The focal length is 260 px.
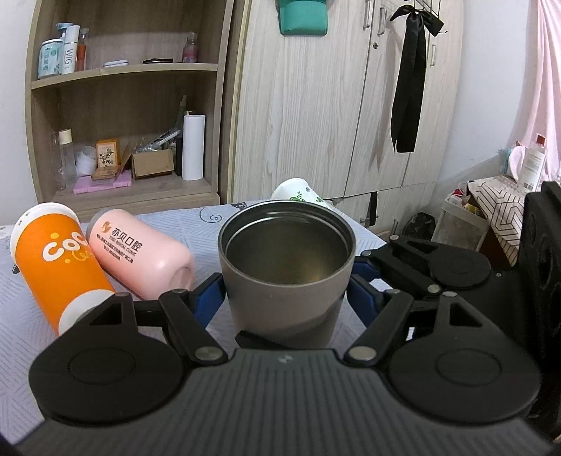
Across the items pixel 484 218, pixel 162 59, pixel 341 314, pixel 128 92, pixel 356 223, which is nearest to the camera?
pixel 341 314

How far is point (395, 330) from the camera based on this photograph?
0.224 ft

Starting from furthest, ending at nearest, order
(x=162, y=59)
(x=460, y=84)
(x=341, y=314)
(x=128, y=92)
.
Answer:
(x=460, y=84) → (x=128, y=92) → (x=162, y=59) → (x=341, y=314)

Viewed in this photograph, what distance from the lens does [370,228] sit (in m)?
1.007

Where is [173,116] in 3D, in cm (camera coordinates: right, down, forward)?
(-35.5, -31.8, 74.8)

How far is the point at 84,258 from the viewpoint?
0.152 metres

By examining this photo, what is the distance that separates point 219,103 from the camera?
561 mm

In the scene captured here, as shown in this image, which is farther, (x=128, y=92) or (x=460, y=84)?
(x=460, y=84)

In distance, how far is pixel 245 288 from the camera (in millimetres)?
113

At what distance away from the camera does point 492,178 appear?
561mm

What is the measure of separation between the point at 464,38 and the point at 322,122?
106.6 cm

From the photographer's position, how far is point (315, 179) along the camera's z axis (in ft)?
2.404

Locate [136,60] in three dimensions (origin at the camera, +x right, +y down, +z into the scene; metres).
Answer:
(-0.447, -0.472, 0.596)

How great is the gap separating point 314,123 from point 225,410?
66.9 cm

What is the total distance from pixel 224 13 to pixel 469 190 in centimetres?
72.0

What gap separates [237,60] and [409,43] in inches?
19.18

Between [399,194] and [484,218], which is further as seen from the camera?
[399,194]

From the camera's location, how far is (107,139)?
613 millimetres

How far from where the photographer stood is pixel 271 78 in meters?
0.532

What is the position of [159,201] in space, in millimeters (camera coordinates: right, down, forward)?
(-290, -33, 562)

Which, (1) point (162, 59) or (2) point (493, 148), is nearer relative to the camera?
(1) point (162, 59)

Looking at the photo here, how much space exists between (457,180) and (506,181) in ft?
1.648

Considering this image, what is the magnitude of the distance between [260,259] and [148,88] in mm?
771
